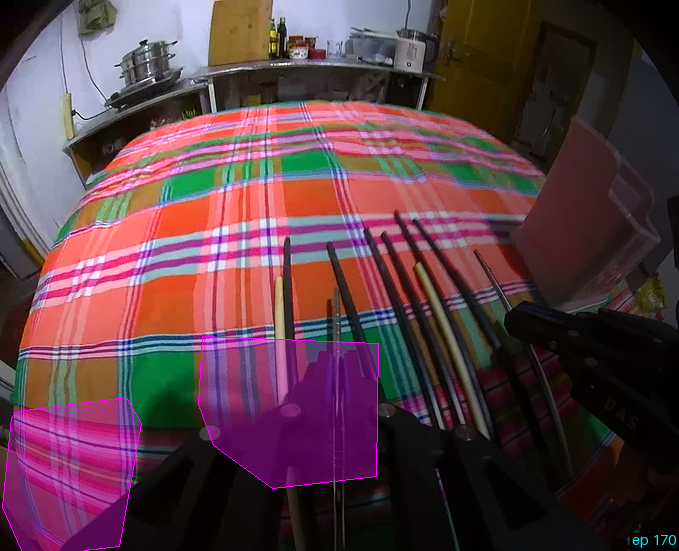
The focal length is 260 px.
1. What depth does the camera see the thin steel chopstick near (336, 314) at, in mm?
Maybe 144 millimeters.
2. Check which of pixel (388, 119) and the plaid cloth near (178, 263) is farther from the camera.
It's pixel (388, 119).
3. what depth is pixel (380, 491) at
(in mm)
97 millimeters from the camera.
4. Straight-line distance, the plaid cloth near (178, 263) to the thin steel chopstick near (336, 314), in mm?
112 millimeters or so.
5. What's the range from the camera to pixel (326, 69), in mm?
The depth is 1017 millimeters.
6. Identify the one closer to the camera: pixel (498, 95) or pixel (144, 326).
Pixel (144, 326), by the look of it.
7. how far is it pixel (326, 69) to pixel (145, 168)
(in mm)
Close to 1311 millimeters.
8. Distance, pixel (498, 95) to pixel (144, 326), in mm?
My estimate is 2014 millimeters.
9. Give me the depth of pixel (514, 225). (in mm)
Roughly 219 millimeters.
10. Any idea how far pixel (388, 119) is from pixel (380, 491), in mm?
roughly 470 millimeters
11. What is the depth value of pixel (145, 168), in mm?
Depth: 230 millimeters.
